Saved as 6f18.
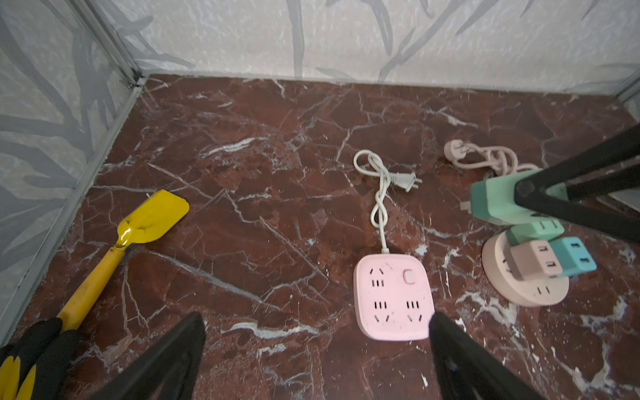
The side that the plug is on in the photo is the right.
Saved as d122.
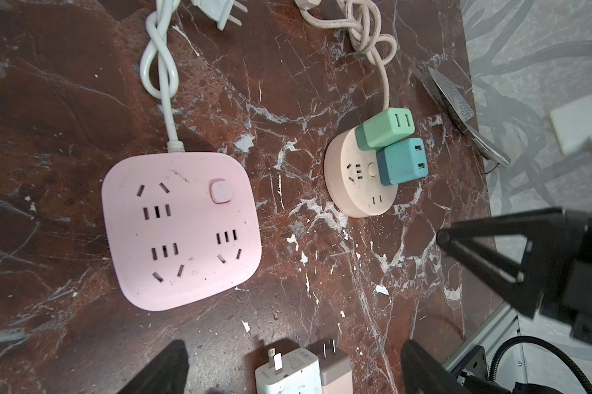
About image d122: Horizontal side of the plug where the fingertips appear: left
